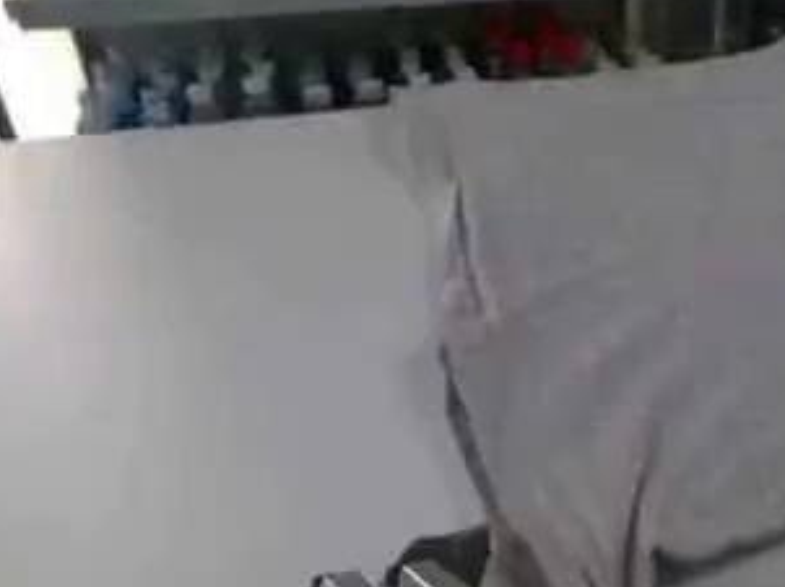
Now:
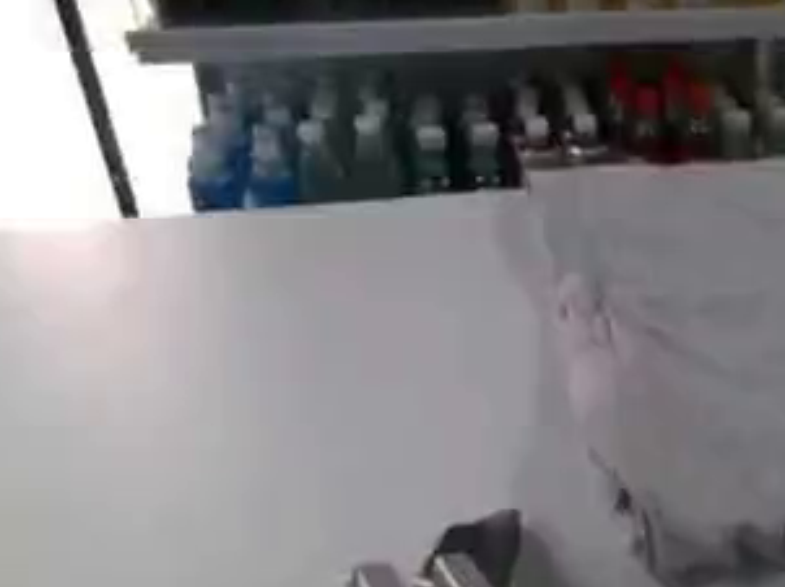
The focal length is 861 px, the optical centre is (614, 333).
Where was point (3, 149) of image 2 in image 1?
out of view
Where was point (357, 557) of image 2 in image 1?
[270, 328]
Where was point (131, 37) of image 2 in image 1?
[8, 3]
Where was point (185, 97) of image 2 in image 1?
[68, 65]
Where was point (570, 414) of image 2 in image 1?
[424, 243]
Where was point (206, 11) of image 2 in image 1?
out of view
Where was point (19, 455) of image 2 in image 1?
[2, 289]
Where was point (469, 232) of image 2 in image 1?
[346, 136]
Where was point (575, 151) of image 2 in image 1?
hidden
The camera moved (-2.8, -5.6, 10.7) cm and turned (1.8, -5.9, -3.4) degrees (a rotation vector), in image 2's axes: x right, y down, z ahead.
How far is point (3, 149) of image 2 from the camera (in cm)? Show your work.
In image 1: out of view, so can't triangulate
Estimated depth ≈ 167.3 cm
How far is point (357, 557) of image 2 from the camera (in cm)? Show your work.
In image 1: (270, 328)
Lens distortion: small
Corrected for the turn = (270, 328) rotated by (-1.8, 5.9, 3.4) degrees = (369, 338)
Shift in y = 338 − 557 = -219 px
Pixels from centre = 338 − 333 = 5 px
Depth = (focal length × move down − pixels from centre × move ahead) / shift = (861 × (-5.6) − 5 × 10.7) / (-219) = (-4821.6 − 53.5) / (-219) = -4875.1 / (-219) = 22.3 cm
